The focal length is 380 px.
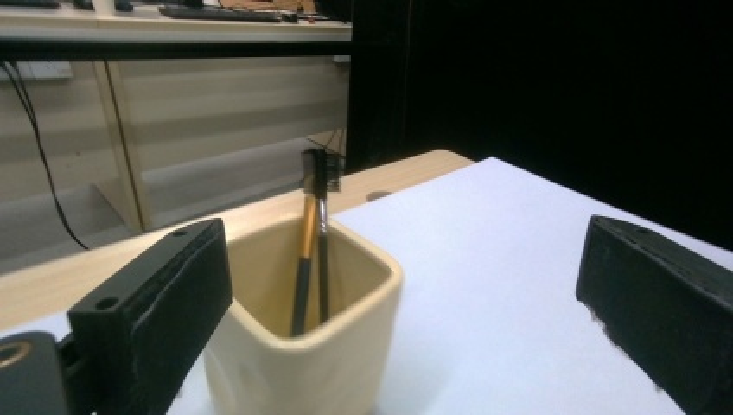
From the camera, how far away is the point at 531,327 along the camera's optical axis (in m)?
0.315

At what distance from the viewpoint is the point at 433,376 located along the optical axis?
263 mm

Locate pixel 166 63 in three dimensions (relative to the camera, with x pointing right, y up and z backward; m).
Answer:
(-0.650, 0.469, -1.208)

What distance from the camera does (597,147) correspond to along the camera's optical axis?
3.127 ft

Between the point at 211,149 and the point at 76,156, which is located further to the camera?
the point at 211,149

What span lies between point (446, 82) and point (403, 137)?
1.025 feet

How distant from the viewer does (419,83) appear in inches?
55.40

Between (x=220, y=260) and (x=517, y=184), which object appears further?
(x=517, y=184)

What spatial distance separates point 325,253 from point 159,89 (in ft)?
4.178

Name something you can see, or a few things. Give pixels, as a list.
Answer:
- cream square cup (303, 338)

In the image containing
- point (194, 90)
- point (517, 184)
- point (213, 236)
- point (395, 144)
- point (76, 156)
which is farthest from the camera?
point (395, 144)

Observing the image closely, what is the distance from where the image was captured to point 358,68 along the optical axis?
1.311 m

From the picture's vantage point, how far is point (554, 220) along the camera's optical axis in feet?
1.583

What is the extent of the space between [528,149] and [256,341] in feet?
3.679

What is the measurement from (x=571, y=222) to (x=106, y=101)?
1.273 meters

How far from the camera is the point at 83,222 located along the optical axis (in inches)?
51.83

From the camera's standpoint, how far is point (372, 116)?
4.746 feet

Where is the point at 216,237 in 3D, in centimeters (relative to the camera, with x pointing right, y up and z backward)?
(-3.5, -0.7, -8.7)
